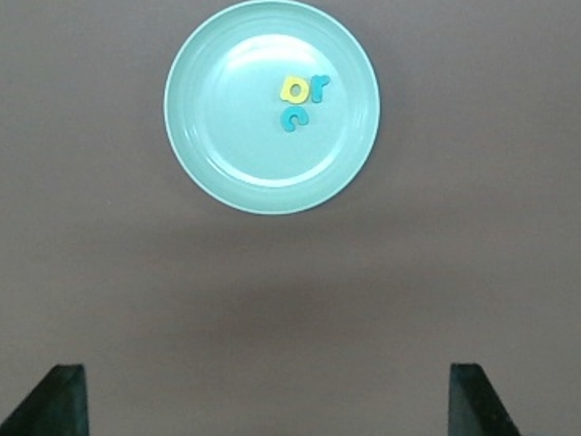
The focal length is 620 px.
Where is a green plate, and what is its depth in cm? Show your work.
Position in the image: (269, 99)
Opposite edges: (165, 106), (379, 106)
Size in the image = 379 − 165 = 214 px
True size ≈ 19.7 cm
Distance from the camera = focal length × true size ÷ size in the image = 620 × 19.7 ÷ 214 = 57.1 cm
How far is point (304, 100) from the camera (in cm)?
58.3
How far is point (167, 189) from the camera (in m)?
0.599
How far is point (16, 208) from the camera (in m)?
0.599
